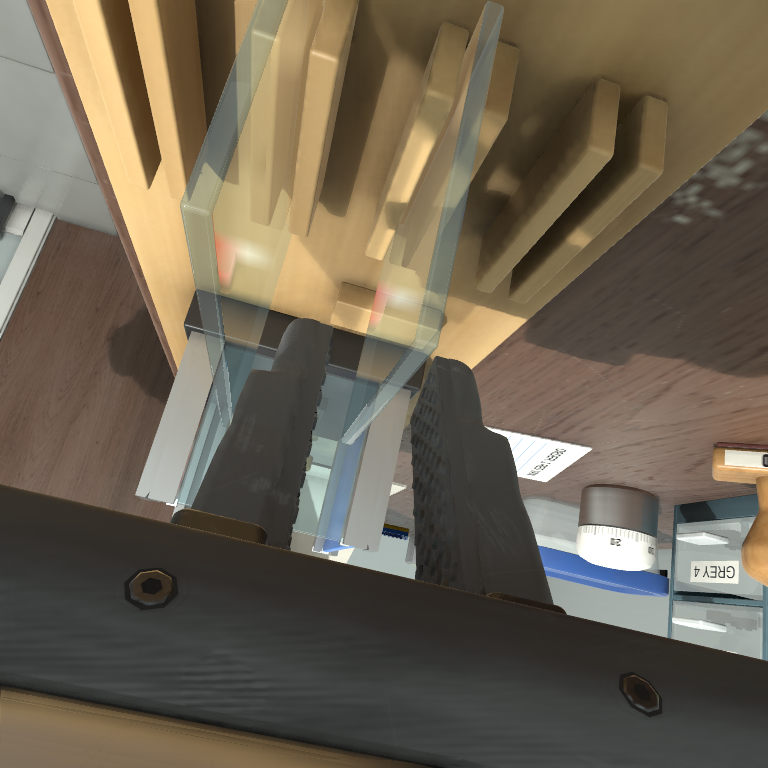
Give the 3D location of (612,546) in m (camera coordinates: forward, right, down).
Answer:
(0.479, 0.180, 0.128)

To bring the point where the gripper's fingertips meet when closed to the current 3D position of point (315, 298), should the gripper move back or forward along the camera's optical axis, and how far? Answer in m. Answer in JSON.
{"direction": "forward", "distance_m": 0.117}

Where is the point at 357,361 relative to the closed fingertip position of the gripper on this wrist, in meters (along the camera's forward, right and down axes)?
(0.140, -0.010, -0.008)

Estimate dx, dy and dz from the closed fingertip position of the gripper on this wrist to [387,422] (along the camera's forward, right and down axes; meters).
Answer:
(0.138, 0.004, 0.021)

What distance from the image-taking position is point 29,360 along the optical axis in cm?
175.8

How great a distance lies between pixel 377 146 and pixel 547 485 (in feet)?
1.449

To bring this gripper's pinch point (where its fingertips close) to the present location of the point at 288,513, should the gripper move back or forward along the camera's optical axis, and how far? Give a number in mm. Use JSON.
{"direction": "back", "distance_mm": 64}

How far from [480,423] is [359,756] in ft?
0.273

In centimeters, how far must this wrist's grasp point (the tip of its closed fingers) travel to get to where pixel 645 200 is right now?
9.0

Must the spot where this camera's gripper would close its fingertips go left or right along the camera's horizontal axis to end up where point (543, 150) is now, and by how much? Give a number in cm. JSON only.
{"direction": "right", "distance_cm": 4.4}

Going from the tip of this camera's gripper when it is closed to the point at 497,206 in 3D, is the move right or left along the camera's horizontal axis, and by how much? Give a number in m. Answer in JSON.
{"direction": "right", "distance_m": 0.037}

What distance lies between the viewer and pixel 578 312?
24.9 centimetres

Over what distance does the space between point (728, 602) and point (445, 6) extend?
454 millimetres

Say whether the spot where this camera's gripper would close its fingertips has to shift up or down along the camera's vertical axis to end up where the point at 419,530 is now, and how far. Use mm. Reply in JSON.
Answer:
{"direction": "down", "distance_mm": 31}

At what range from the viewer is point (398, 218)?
0.165 m

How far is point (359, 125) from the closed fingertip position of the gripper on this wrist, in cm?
6.8

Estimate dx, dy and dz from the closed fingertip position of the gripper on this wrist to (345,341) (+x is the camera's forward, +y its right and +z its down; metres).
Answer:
(0.141, -0.016, -0.018)

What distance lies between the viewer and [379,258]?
18.7 cm

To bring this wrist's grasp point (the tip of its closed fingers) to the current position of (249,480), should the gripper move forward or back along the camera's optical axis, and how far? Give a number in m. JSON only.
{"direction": "back", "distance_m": 0.062}

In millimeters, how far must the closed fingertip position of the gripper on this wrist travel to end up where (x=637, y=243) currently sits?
107
